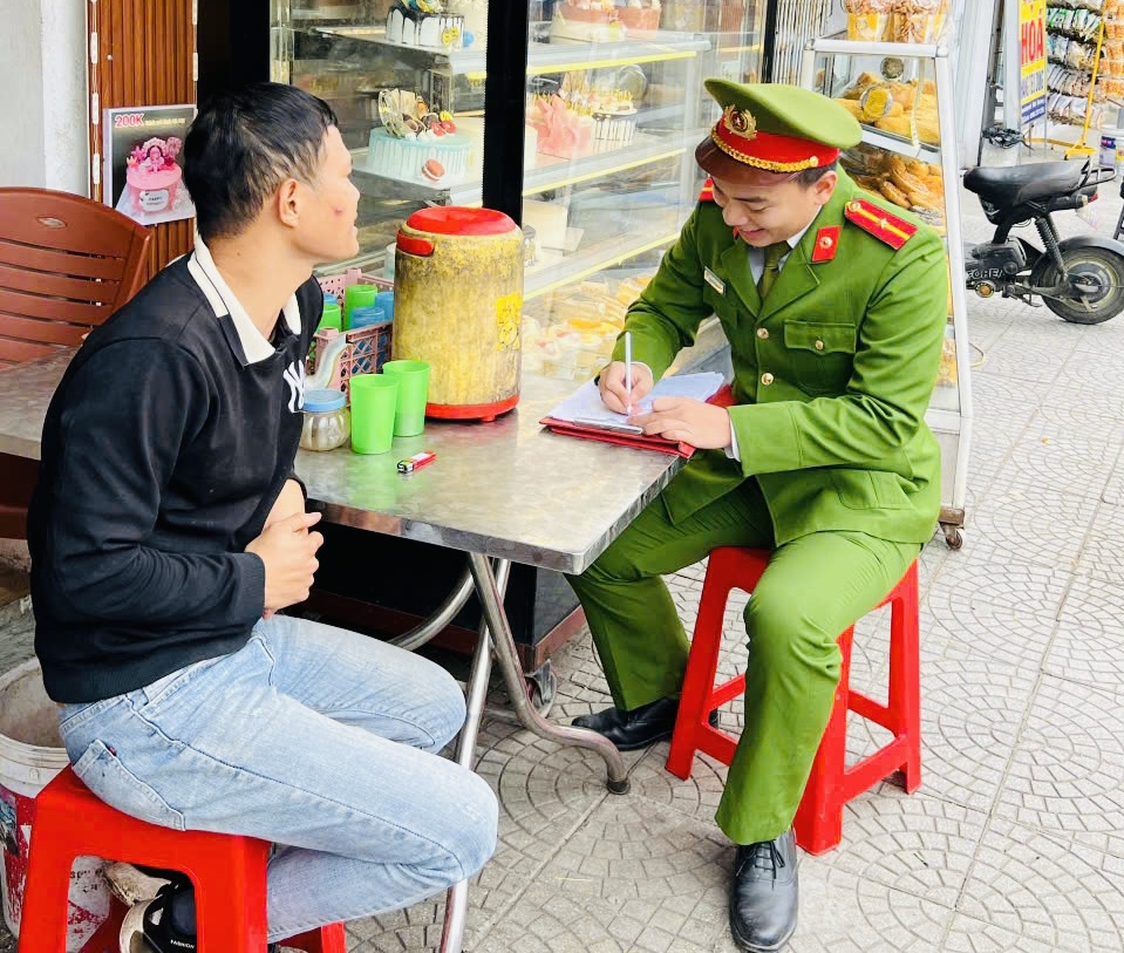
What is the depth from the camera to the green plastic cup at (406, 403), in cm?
249.0
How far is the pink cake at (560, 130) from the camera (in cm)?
400.4
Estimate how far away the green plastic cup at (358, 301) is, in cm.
276.4
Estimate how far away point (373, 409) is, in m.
2.381
